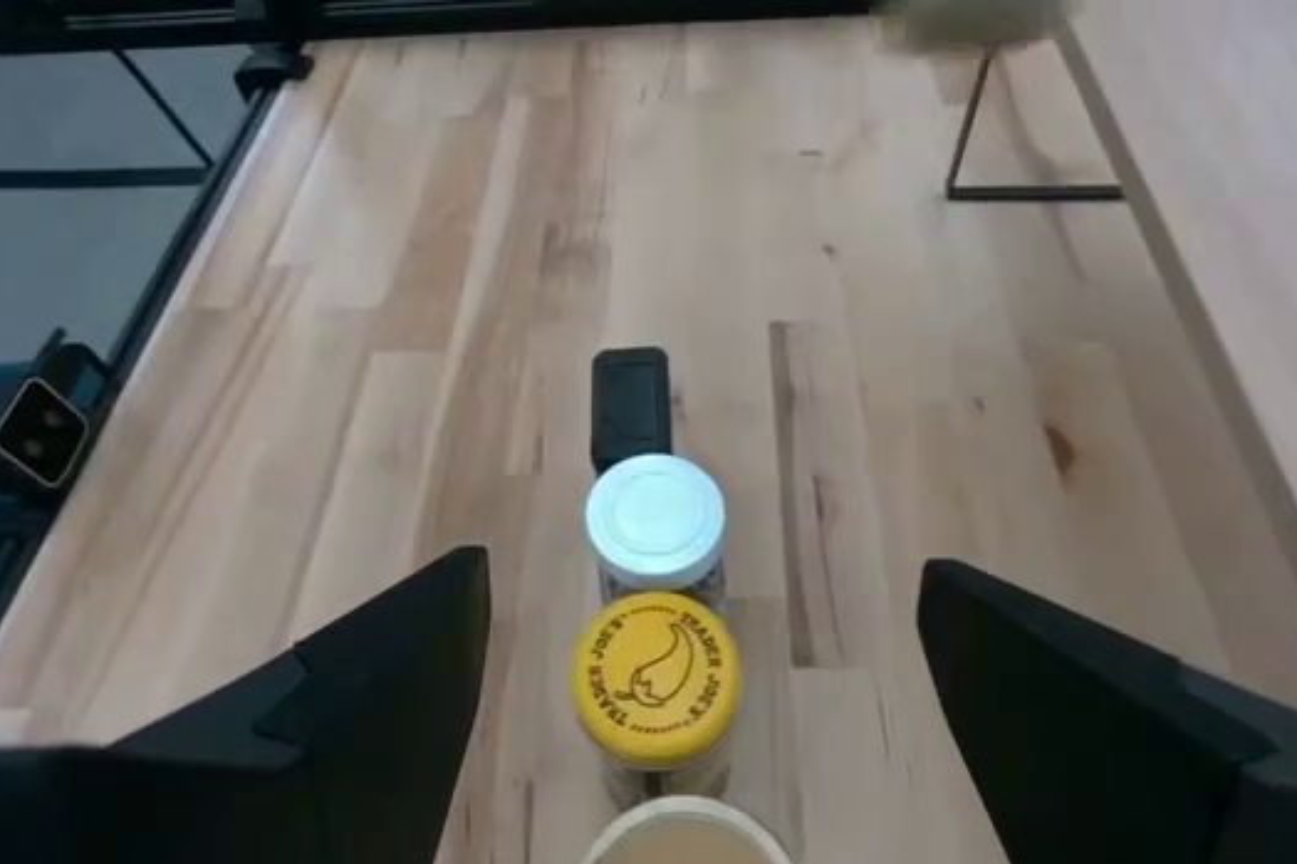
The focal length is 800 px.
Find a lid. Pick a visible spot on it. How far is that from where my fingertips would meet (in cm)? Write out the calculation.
Where the fingertips would meet: at (710, 589), depth ≈ 10.9 cm
Lid: at (657, 672), depth ≈ 22.4 cm
Ahead = object depth - fingertip depth = 22.4 - 10.9 = 11.5 cm
Right of the fingertips ≈ -0.4 cm
Down from the fingertips ≈ 4.3 cm
Distance = √(ahead² + right² + down²) = √(11.5² + (-0.4)² + 4.3²) = 12.3 cm
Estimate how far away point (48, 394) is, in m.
0.397
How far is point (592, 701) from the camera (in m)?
0.223
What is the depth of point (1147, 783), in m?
0.066
